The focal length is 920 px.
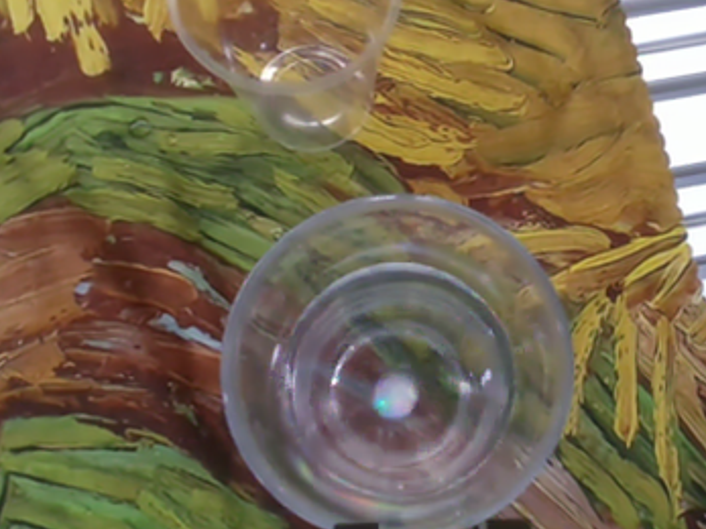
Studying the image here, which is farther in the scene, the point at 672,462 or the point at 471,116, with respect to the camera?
the point at 471,116

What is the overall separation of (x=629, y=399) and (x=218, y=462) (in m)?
0.164

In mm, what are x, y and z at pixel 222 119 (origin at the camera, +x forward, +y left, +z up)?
(394, 54, 61)

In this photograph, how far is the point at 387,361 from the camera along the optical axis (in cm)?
34.4

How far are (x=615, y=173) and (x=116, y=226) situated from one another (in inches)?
8.11

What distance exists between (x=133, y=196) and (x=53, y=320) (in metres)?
0.058

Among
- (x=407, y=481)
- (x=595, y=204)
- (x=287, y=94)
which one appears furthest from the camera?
(x=595, y=204)

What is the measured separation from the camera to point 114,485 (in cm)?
36.5

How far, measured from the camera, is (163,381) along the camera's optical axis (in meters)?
0.371

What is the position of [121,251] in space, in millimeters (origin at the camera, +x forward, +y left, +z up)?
(382, 92, 5)

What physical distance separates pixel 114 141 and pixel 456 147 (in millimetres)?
141

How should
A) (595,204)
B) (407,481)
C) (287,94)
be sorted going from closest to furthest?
1. (407,481)
2. (287,94)
3. (595,204)

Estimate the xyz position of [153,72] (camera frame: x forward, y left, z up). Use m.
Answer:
(0.399, 0.083, 0.081)

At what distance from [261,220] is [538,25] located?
0.478 ft

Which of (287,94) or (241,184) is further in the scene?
(241,184)

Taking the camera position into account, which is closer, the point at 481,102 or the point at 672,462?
the point at 672,462

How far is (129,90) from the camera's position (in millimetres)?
398

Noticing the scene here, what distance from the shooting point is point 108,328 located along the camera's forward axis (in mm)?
378

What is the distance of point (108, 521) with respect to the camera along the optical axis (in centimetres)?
36.1

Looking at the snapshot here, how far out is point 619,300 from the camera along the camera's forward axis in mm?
367

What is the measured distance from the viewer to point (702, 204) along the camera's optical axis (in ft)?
1.234

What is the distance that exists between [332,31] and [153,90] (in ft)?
0.259

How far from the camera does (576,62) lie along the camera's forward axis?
0.390 metres
